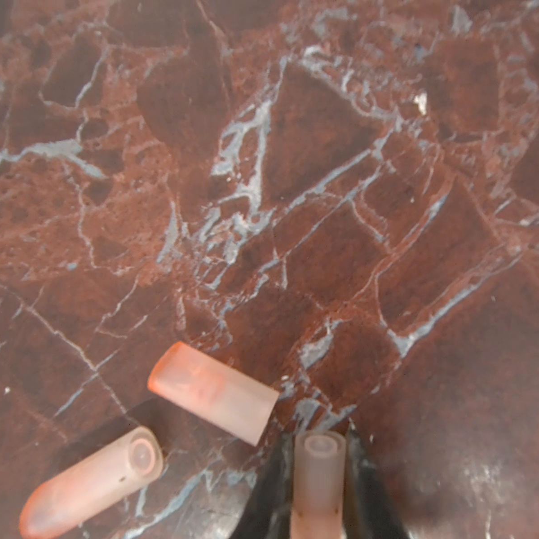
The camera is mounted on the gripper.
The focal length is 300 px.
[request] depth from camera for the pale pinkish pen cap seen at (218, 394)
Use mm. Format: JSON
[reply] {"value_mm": 89}
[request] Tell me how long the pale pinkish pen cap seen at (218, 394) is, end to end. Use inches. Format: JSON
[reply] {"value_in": 1.5}
